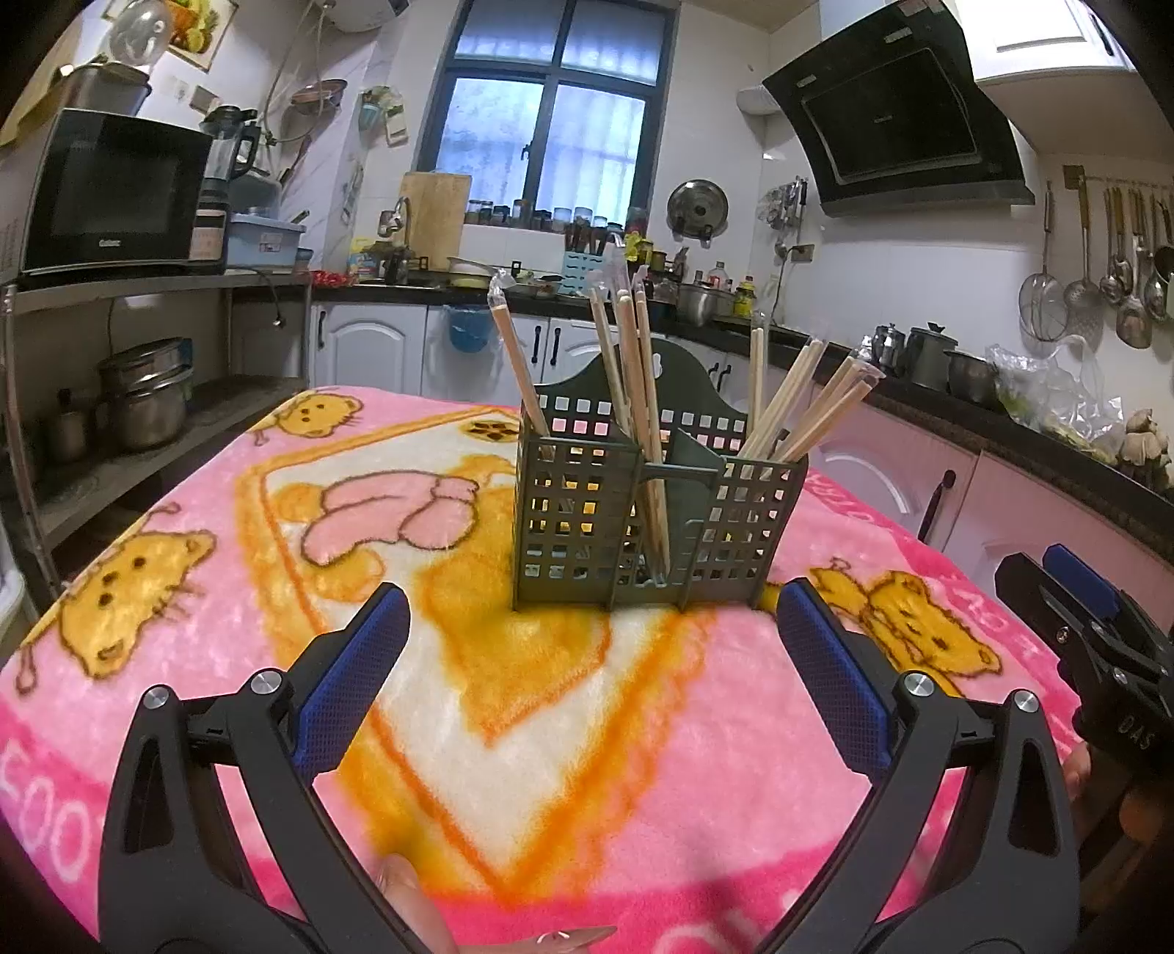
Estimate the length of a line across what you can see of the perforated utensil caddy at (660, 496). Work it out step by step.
Real span ≈ 17.4 cm
Opposite edges: (659, 602), (663, 340)
Apparent span = √((663 - 659)² + (602 - 340)²) = 262 px
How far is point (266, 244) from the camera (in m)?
0.952
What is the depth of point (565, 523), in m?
0.253
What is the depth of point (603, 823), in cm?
13.7
